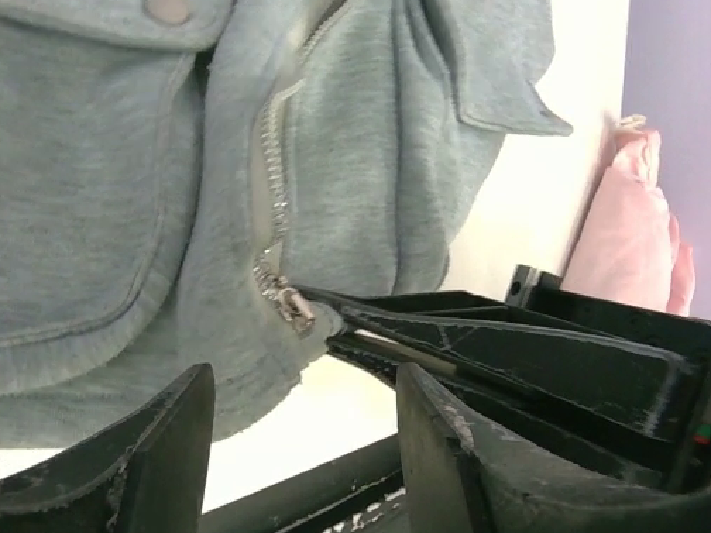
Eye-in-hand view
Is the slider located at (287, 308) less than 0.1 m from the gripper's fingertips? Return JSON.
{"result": true}
